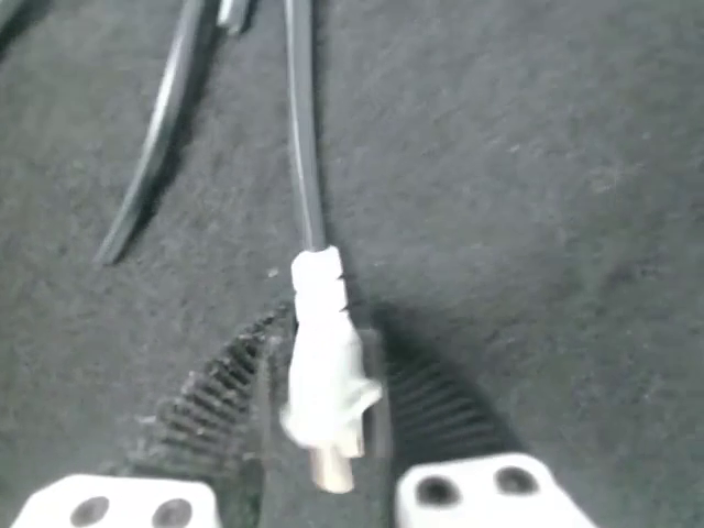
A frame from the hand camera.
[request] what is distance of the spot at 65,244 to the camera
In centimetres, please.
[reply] 11 cm.
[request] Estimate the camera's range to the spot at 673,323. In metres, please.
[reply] 0.12 m.
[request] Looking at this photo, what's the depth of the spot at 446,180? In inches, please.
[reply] 4 in.
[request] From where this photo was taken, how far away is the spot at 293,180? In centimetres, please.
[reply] 11 cm.
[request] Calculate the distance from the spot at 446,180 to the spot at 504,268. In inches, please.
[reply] 1 in.
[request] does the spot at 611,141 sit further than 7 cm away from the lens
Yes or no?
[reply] Yes.
